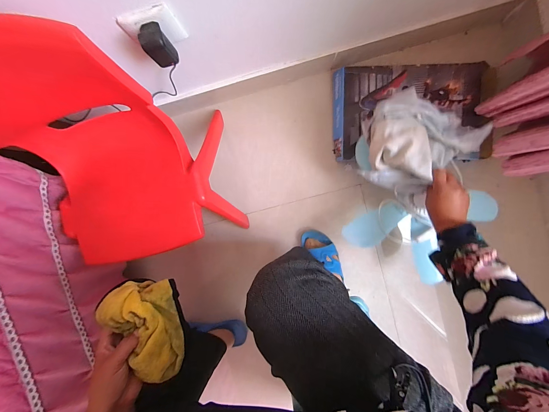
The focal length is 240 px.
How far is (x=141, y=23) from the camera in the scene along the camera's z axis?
401 mm

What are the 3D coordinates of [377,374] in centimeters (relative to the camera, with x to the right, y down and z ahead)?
(13.1, 21.5, 31.3)

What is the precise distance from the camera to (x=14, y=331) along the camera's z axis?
0.400 m

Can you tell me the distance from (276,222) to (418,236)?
1.243 feet

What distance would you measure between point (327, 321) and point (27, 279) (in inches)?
20.62

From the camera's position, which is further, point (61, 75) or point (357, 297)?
point (357, 297)

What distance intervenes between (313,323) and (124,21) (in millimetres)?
527

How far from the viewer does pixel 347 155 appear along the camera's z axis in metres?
0.686

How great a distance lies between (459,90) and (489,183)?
0.281m

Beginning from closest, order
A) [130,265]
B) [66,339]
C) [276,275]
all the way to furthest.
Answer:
[276,275], [66,339], [130,265]

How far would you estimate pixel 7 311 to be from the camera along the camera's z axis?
1.298 ft

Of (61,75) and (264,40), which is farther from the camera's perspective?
(264,40)

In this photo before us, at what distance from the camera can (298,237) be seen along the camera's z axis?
0.749m

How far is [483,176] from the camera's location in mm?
708

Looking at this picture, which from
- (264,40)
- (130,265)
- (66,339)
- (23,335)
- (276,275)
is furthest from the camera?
(264,40)

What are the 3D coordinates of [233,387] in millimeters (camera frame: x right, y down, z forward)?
(-193, 847, 1145)

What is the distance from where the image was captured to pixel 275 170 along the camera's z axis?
75.2 cm

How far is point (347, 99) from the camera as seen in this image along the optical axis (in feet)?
2.203

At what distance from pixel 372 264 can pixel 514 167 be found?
0.415 m

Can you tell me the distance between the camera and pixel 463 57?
736 mm

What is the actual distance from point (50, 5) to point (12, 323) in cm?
81.5

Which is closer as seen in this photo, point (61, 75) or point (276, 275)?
point (276, 275)

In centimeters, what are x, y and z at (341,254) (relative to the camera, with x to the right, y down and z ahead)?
(20.8, 15.0, 76.2)
